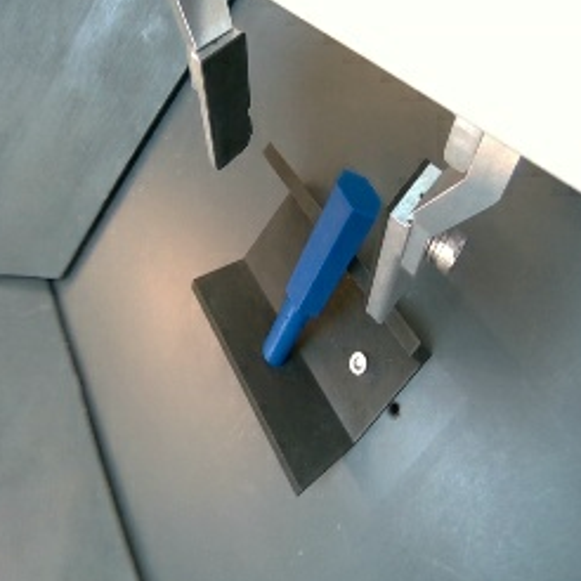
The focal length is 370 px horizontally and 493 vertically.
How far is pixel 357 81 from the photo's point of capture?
0.251 metres

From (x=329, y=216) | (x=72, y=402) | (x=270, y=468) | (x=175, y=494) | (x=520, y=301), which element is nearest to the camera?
(x=329, y=216)

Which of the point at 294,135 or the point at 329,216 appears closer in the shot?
the point at 329,216

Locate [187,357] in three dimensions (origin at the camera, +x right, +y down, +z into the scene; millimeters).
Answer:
(-79, 39, 281)

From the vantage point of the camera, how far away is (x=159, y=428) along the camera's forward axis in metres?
0.283

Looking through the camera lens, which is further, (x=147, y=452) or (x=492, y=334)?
(x=147, y=452)

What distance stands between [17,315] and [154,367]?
16.0 centimetres

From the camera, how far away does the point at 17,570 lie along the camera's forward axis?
0.819 ft

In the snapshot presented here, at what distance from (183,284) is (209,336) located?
0.141 feet

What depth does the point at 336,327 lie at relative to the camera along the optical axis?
0.226 meters

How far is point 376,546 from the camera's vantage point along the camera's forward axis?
0.671 feet

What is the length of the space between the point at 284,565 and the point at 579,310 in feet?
0.631

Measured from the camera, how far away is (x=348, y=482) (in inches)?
8.51

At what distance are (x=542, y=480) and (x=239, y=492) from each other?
171 mm

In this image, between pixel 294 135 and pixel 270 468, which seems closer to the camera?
pixel 270 468

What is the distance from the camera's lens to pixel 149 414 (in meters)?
0.289

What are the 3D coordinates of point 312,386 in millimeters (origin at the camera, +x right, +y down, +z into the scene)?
(13, 43, 224)

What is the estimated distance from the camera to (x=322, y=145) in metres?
0.256

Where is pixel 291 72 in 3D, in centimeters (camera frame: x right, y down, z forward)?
(0.1, -12.3, 27.6)

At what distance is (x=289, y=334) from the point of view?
20.4 centimetres

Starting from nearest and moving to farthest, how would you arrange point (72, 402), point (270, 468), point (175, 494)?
1. point (270, 468)
2. point (175, 494)
3. point (72, 402)

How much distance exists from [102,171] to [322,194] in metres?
0.214

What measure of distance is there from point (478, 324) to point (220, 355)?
0.168 metres
